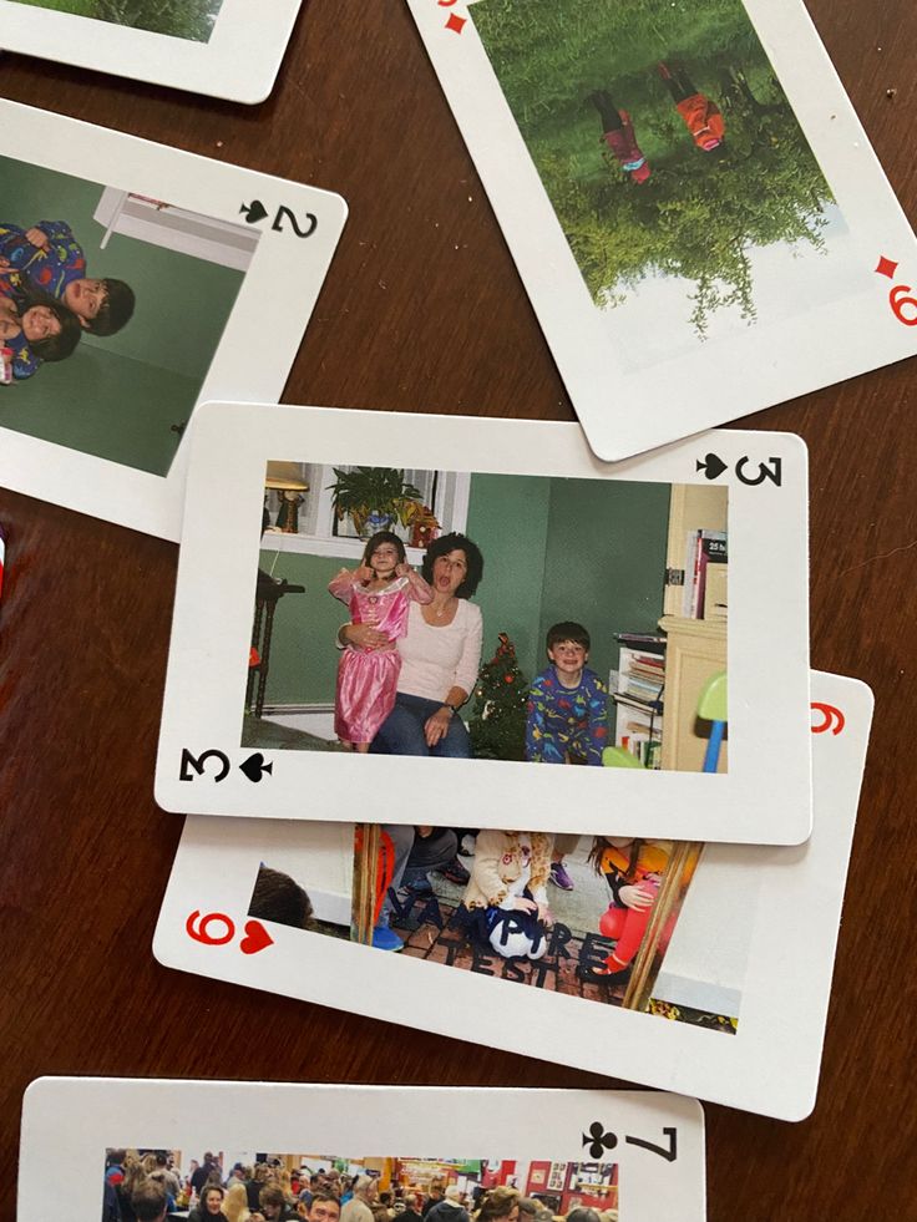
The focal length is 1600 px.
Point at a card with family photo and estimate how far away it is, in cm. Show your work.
Position in the image: (547, 932)
Endpoints: (163, 917), (836, 942)
Size in pixels = sqrt((836 - 163)**2 + (942 - 917)**2) = 673 px
True size ~ 9.0 cm
Depth = focal length * true size / size in pixels = 1600 * 9.0 / 673 = 21.4 cm
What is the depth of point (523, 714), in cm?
21.5
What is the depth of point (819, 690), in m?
0.21
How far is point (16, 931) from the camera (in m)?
0.21
